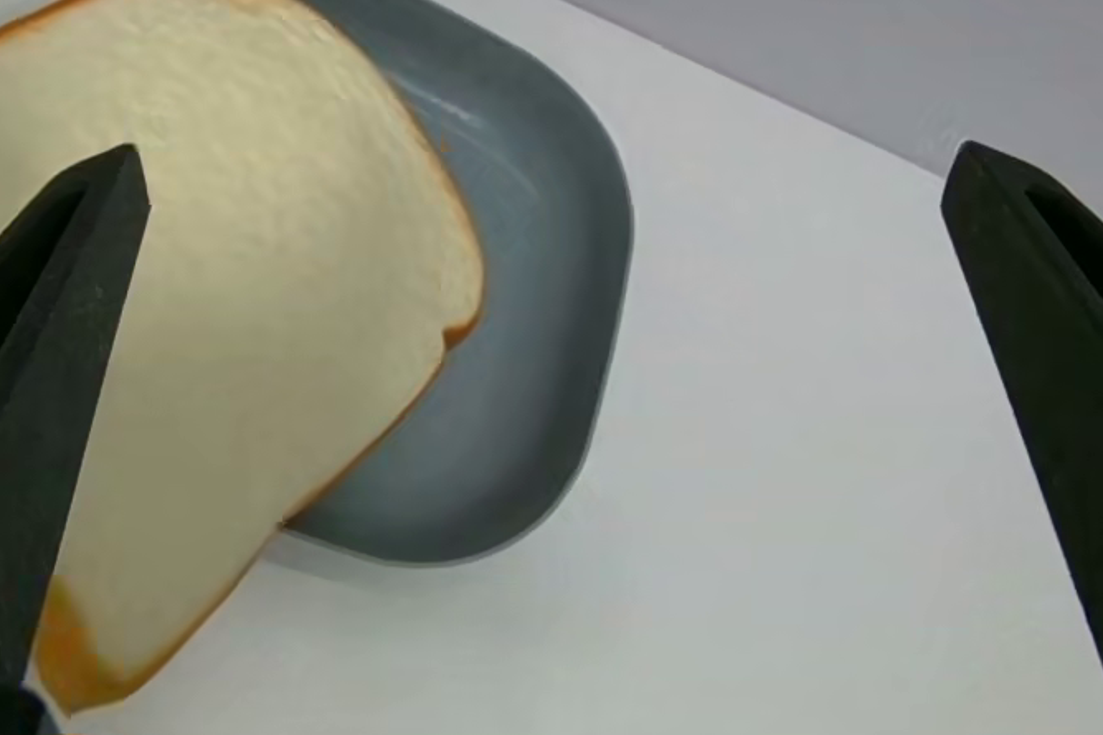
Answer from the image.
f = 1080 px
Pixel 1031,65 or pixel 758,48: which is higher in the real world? Pixel 1031,65.
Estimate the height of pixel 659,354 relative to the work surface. 0 centimetres.
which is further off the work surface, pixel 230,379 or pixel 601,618 Pixel 230,379.
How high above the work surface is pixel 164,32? 5 centimetres.
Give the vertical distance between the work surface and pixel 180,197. 5 centimetres.
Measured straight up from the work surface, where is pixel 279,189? 5 centimetres.
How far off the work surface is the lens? 24 centimetres.
